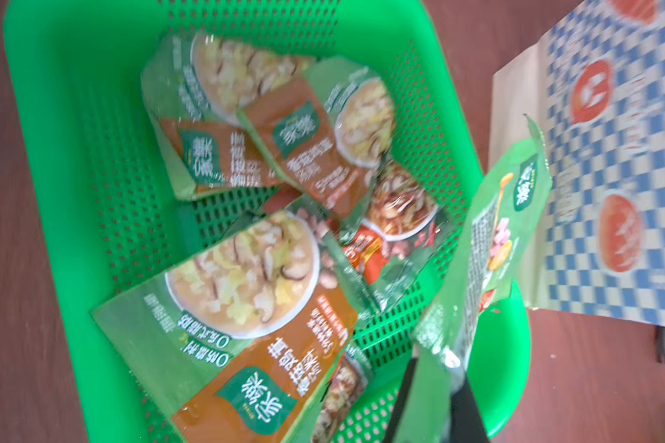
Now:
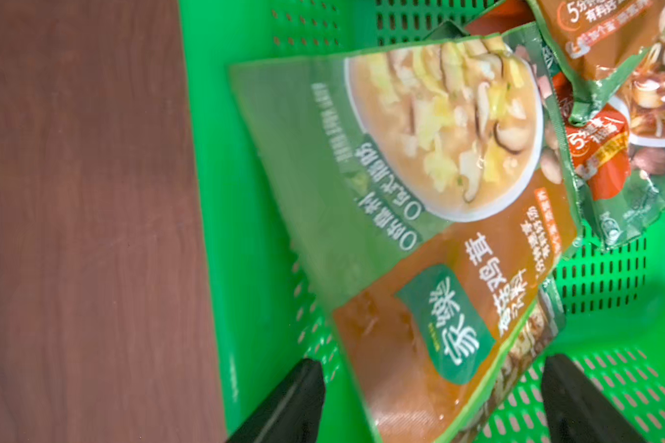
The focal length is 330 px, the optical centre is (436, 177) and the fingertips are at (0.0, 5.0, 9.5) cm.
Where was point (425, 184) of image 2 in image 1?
[230, 324]
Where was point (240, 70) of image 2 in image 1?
[98, 310]
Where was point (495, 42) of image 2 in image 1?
[278, 216]
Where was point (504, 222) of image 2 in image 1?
[295, 325]
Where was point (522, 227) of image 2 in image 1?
[308, 324]
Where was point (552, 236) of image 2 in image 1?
[333, 321]
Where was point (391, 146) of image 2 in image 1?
[202, 311]
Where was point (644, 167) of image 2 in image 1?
[400, 252]
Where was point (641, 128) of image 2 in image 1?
[391, 230]
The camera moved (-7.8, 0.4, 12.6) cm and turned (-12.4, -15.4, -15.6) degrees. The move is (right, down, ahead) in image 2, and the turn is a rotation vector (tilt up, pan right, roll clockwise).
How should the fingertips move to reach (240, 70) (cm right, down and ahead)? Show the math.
Same point in image 1: (98, 310)
Lens distortion: small, but non-square pixels can throw off triangulation
Depth ≈ 8.0 cm
Right of the camera = (x − centre x) × depth ÷ focal length = (240 − 436) × 8.0 ÷ 330 = -4.8 cm
Down from the camera = (y − centre y) × depth ÷ focal length = (70 − 177) × 8.0 ÷ 330 = -2.6 cm
From the fingertips = (right, down, depth) − fingertips = (-4.8, -2.6, 8.0) − (0.0, 5.0, 9.5) = (-4.8, -7.6, -1.5) cm
Between the fingers? no
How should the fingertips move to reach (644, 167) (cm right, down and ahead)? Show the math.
Same point in image 1: (400, 252)
Lens distortion: small
With the camera's turn undone = (400, 252) rotated by (12.4, 15.4, 15.6) degrees = (479, 180)
Parallax in x = 479 − 644 = -165 px
Pixels from centre = 479 − 436 = 43 px
Depth = (focal length × move right − pixels from centre × move ahead) ÷ parallax = (330 × (-7.8) − 43 × 12.6) ÷ (-165) = (-2574 − 541.8) ÷ (-165) = -3115.8 ÷ (-165) = 18.9 cm
Right of the camera = (x − centre x) × depth ÷ focal length = (644 − 436) × 18.9 ÷ 330 = 11.9 cm
Down from the camera = (y − centre y) × depth ÷ focal length = (167 − 177) × 18.9 ÷ 330 = -0.6 cm
From the fingertips = (right, down, depth) − fingertips = (11.9, -0.6, 18.9) − (0.0, 5.0, 9.5) = (11.9, -5.6, 9.4) cm
Between the fingers? no
